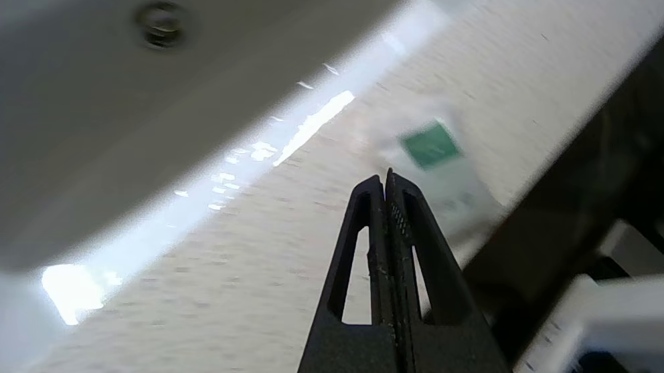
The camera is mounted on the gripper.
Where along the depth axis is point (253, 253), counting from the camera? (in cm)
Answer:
~25.1 cm
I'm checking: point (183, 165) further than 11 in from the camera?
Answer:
Yep
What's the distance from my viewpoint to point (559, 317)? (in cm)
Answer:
~40.3 cm
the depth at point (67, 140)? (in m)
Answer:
~0.384 m
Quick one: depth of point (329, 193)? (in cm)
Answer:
~27.1 cm
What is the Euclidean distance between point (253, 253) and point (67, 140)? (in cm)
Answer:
~23.8 cm
